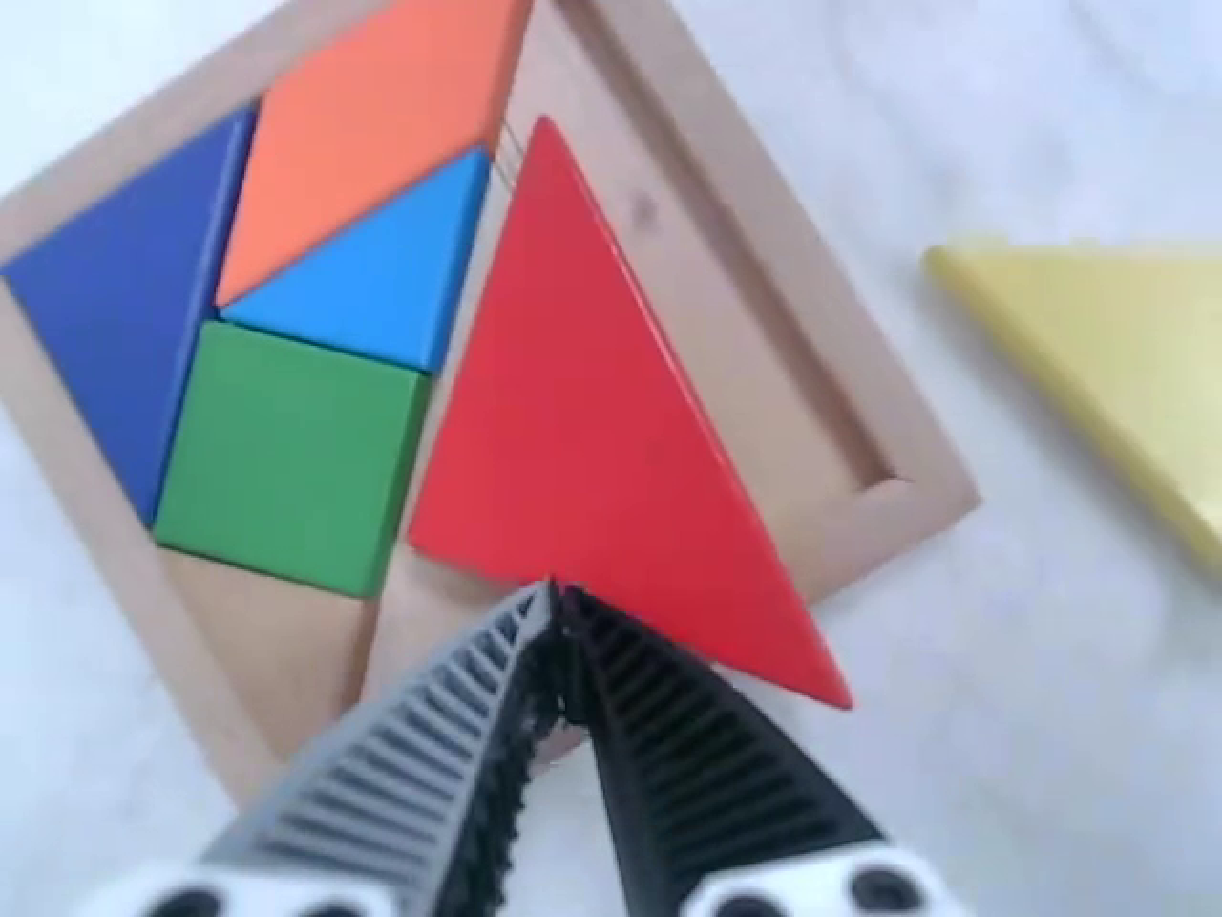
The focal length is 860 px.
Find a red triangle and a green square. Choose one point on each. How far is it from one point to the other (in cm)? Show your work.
Red triangle: pixel (575, 440), depth ~ 13.4 cm
Green square: pixel (289, 449), depth ~ 13.8 cm
Offset across the image ~ 4.6 cm
Depth offset = 13.8 - 13.4 = 0.4 cm
Total distance = sqrt(offset across the image**2 + depth offset**2) = sqrt(4.6**2 + 0.4**2) = 4.6 cm
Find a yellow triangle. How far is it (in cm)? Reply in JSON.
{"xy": [1117, 365], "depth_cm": 12.6}
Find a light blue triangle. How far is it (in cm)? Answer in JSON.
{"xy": [373, 277], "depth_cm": 13.8}
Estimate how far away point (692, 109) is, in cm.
13.6
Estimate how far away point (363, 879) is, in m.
0.080
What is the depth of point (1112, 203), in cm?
13.3
